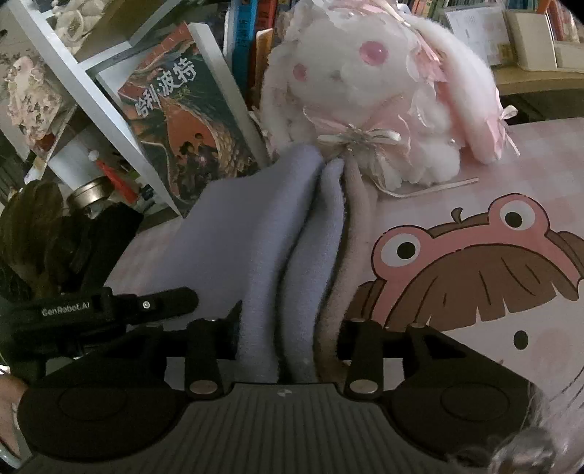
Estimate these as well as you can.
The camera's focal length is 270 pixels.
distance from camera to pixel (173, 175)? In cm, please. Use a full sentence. Pixel (173, 175) sits 33.8 cm from the camera.
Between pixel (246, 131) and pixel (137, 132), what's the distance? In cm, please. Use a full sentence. The direct distance between pixel (246, 131) and pixel (137, 132) works out to 17.6 cm.
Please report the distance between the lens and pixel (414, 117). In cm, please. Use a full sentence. Pixel (414, 117) sits 16.2 cm from the camera.
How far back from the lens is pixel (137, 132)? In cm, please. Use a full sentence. Seen from the camera, pixel (137, 132) lies at a depth of 31.9 cm.
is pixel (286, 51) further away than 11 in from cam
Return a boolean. false
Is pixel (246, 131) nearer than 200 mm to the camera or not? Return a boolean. false
